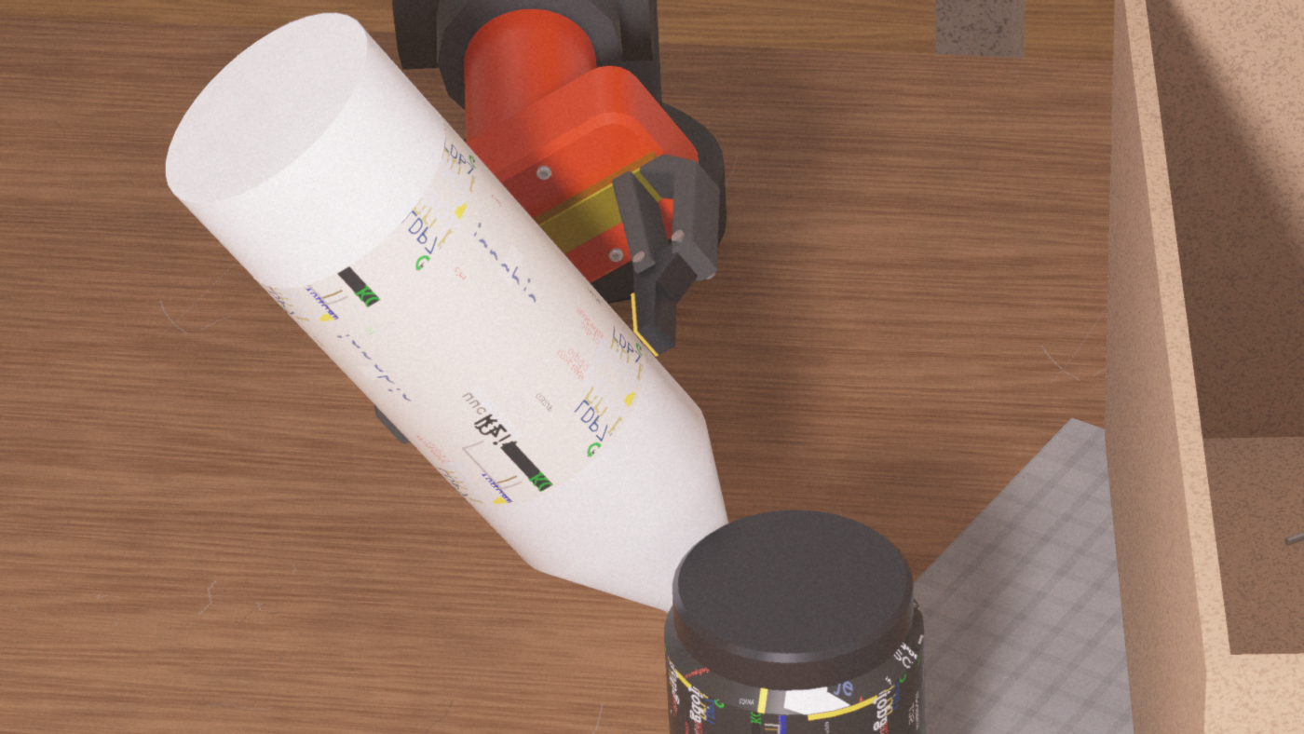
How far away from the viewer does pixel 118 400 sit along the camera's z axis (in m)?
1.63

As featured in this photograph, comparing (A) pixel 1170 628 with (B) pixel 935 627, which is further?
(B) pixel 935 627

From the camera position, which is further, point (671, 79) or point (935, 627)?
point (671, 79)

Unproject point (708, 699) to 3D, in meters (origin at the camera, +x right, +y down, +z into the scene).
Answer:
(0.017, 0.103, 1.293)

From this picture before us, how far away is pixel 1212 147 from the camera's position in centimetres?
149.7

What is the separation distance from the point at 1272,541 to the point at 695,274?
0.940 feet

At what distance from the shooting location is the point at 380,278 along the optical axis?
125.5 cm

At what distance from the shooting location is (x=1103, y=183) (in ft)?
5.65

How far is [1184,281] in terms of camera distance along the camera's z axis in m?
1.53

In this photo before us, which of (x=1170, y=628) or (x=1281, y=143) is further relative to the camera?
(x=1281, y=143)

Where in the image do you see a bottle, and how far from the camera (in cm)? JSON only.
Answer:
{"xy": [449, 307], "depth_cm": 126.7}

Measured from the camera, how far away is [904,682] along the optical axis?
51.12 inches

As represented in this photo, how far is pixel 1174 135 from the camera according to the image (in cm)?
149.5

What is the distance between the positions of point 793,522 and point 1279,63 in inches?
10.97

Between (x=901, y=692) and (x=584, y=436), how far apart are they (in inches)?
5.01

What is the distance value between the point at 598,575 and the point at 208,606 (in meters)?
0.23

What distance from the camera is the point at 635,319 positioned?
1.34 meters

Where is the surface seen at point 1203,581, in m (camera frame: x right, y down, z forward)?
(0.154, 0.060, 1.162)
